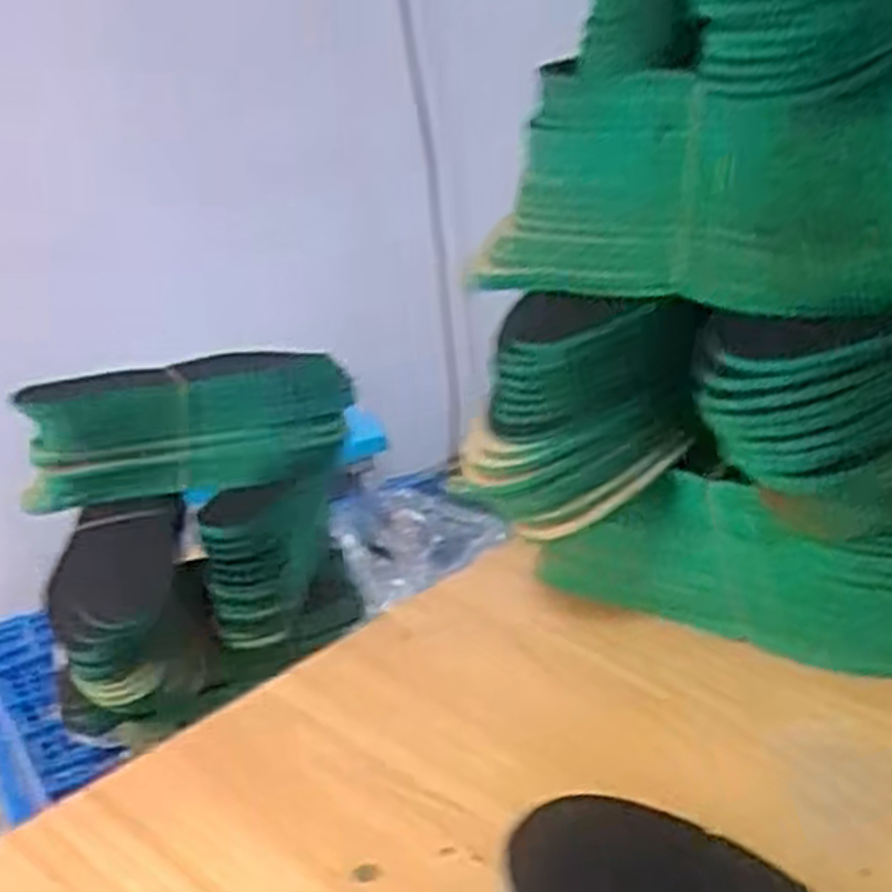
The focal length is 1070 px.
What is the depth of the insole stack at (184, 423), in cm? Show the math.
Opposite edges: (29, 455), (352, 403)
True size ≈ 27.9 cm
Size in pixels = sqrt((352 - 29)^2 + (455 - 403)^2) = 327 px
Distance from the camera = focal length * true size / size in pixels = 1070 * 27.9 / 327 = 91.3 cm
